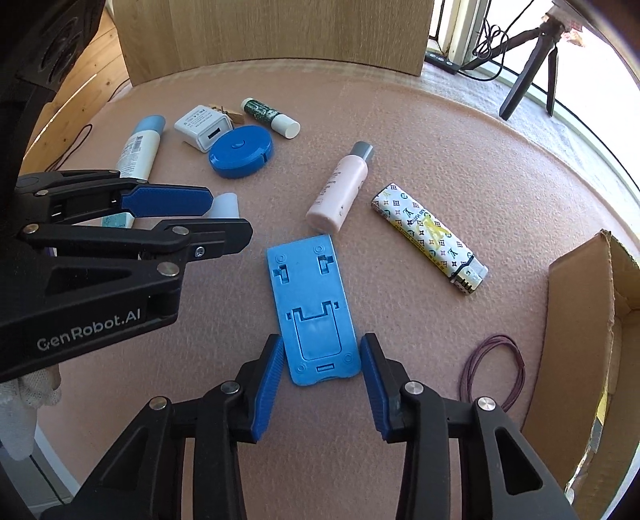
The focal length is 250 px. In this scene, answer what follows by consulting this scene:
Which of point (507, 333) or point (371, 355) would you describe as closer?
point (371, 355)

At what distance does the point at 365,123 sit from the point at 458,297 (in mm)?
154

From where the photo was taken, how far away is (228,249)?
0.392ft

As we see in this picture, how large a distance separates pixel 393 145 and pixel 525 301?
151mm

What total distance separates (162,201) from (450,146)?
0.709 ft

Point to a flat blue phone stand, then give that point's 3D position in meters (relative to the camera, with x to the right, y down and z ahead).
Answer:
(313, 303), at (-0.004, 0.013, 0.123)

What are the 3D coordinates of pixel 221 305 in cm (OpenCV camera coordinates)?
(-5.8, 1.6, 13.5)

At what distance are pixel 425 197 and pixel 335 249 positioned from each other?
2.88 inches

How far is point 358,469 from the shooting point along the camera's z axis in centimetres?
10.4

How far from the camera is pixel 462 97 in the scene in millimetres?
197

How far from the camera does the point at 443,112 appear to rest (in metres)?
0.18

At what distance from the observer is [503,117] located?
186 millimetres

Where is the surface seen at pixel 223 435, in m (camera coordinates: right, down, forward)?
(-0.027, 0.044, 0.054)

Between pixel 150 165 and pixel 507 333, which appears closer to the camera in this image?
pixel 507 333

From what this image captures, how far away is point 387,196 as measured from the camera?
0.456ft

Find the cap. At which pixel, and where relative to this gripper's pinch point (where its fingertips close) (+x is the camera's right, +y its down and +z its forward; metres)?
(224, 204), offset (-0.063, -0.084, 0.017)

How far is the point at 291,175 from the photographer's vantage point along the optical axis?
0.16 metres

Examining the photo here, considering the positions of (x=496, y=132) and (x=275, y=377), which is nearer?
(x=275, y=377)

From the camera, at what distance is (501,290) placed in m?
0.13
